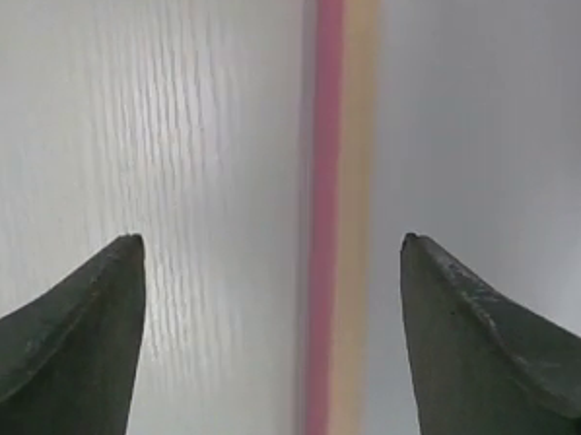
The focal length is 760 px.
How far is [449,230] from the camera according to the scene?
35.9 cm

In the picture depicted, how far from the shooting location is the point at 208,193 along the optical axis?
0.296 m

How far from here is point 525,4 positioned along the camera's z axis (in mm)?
342

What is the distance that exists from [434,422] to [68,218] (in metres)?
0.187

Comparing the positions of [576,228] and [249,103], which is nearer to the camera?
[249,103]

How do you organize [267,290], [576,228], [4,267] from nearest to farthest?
[4,267] → [267,290] → [576,228]

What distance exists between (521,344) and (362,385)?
0.275m

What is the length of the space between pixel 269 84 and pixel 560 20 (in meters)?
0.155

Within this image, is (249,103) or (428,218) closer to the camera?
(249,103)

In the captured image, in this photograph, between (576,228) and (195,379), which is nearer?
(195,379)

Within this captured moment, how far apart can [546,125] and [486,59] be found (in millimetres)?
54

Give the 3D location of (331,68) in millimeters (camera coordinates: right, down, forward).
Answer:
(16, -59, 298)

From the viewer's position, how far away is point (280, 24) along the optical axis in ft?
0.949

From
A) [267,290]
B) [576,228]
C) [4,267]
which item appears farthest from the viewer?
[576,228]

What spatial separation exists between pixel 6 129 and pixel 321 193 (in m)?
0.127

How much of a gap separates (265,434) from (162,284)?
93mm

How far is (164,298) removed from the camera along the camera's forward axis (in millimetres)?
300

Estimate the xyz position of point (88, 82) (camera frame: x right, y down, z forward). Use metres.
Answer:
(-0.071, -0.048, 0.261)

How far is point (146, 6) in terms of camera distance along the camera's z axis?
10.36 inches

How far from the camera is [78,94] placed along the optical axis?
261 millimetres

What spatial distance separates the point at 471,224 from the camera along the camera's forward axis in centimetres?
36.4

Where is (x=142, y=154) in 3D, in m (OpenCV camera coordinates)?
(-0.055, -0.024, 0.278)

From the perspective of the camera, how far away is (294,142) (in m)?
0.307
